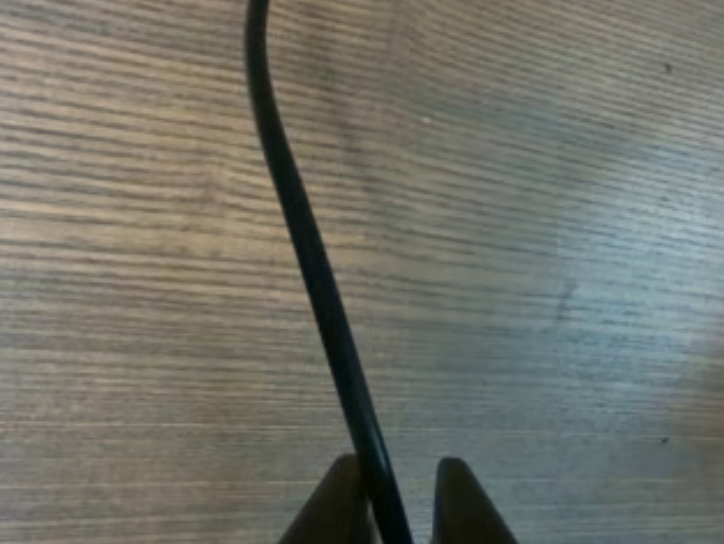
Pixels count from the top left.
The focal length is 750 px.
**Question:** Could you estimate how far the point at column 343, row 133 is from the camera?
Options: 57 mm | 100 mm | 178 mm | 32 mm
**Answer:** 178 mm

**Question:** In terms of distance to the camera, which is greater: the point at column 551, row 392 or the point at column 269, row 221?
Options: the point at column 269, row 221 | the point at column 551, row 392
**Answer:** the point at column 551, row 392

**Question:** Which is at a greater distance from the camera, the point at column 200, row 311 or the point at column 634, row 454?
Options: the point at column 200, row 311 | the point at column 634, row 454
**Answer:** the point at column 634, row 454

